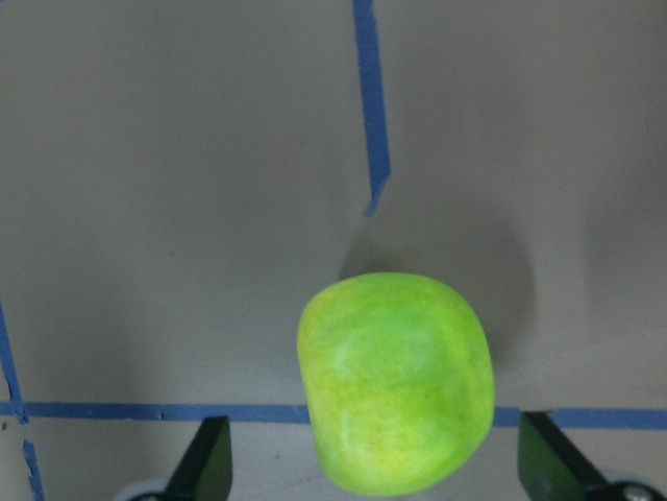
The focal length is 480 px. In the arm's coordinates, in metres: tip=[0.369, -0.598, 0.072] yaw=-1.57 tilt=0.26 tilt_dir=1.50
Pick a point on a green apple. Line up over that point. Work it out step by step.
Green apple: pixel (394, 360)
Spot straight below the gripper: (387, 388)
Gap right in the picture ≈ 0.003 m
Gap up in the picture ≈ 0.011 m
Picture right, in the arm's axes = (cos(yaw), sin(yaw)) = (cos(-1.57), sin(-1.57)) = (0.001, -1.000)
Picture up, in the arm's axes = (-sin(yaw), cos(yaw)) = (1.000, 0.001)
Move = gap right × picture right + gap up × picture up = 0.003 × (0.001, -1.000) + 0.011 × (1.000, 0.001) = (0.011, -0.003) m
Target = tip + move = (0.369, -0.598) + (0.011, -0.003) = (0.380, -0.601) m
Distance to move = √(0.011² + (-0.003)²) = 0.011 m
Lined up before moving (within 0.02 m)? 0.011 < 0.02, so yes
